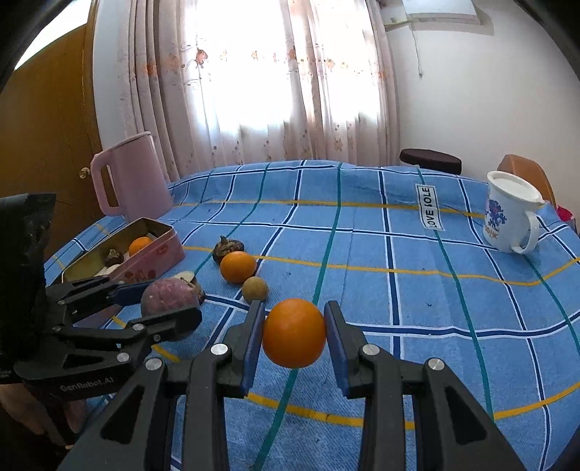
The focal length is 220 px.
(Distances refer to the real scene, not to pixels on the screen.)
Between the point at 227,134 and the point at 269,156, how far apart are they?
31.2 cm

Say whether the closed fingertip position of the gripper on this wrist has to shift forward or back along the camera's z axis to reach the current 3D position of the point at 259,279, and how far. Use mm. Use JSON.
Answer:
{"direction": "forward", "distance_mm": 84}

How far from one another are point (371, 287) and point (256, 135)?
1.26 m

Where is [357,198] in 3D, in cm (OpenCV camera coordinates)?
(11.0, -8.7, 35.9)

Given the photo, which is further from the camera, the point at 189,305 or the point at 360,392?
the point at 189,305

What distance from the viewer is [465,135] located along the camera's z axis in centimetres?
148.1

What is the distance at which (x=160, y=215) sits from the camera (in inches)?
18.72

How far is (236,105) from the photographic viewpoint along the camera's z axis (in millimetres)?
1037

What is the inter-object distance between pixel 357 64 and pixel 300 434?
2236mm

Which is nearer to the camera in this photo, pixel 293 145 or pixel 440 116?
pixel 293 145

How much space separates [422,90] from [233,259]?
8.462 ft

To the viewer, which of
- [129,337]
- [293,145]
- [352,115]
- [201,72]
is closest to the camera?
[129,337]

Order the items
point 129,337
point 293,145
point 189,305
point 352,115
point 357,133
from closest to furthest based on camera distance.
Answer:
1. point 129,337
2. point 189,305
3. point 293,145
4. point 352,115
5. point 357,133

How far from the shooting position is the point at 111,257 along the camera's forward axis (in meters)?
0.28

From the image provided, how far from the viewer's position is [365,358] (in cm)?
7.2

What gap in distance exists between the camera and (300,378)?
0.464 feet

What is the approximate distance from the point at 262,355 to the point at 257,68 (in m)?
1.43

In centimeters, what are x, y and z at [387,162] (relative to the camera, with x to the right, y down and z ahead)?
(99.2, -90.3, 204.3)

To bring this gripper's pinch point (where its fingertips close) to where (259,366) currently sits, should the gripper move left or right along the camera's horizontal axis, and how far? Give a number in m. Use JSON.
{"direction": "left", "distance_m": 0.027}

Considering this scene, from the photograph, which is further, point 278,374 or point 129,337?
point 278,374

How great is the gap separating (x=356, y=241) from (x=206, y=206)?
1.093 feet

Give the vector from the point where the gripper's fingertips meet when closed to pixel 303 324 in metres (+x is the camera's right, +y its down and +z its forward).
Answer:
(0.005, 0.000, -0.024)

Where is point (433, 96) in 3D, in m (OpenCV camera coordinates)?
(1.451, -1.568, 1.527)

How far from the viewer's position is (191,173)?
1.03 metres

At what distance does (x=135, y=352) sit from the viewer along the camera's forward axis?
86 millimetres

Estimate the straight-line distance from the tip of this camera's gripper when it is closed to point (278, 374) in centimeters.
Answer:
5.9

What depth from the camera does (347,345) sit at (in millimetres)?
81
